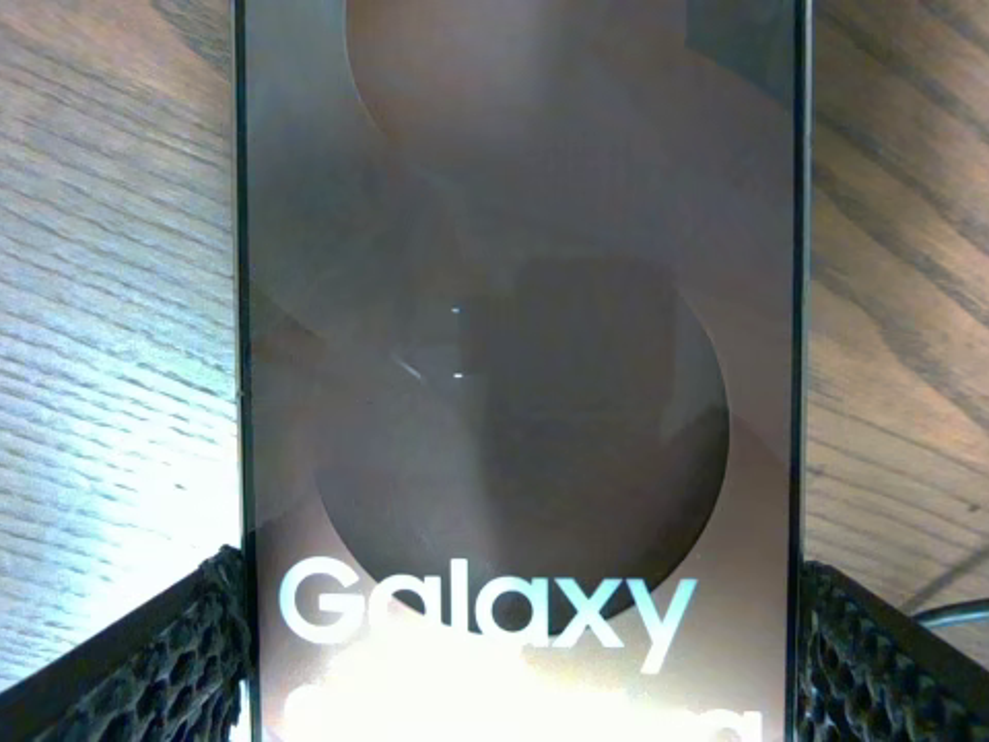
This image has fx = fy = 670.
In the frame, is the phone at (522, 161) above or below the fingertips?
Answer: Above
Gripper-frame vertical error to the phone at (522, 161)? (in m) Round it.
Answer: Up 0.06 metres
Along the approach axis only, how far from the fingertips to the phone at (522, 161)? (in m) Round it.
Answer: Approx. 0.02 metres
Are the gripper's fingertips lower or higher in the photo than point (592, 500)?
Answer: Lower
